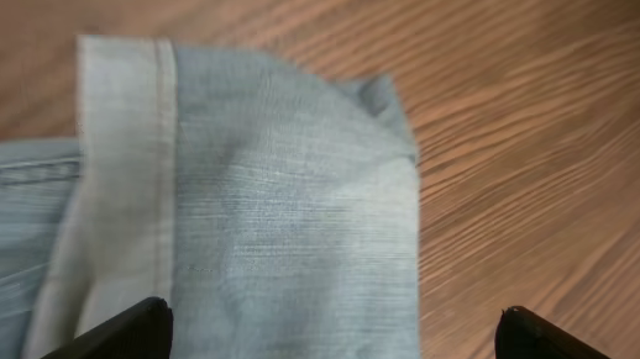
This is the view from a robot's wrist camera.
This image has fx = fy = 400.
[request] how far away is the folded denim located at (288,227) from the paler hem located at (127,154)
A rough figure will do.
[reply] 80 mm
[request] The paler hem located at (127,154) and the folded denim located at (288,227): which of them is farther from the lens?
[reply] the folded denim
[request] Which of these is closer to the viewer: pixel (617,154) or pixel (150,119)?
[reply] pixel (150,119)
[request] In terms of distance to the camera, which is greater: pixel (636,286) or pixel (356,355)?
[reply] pixel (636,286)
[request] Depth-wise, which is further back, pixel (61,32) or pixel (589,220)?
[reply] pixel (589,220)
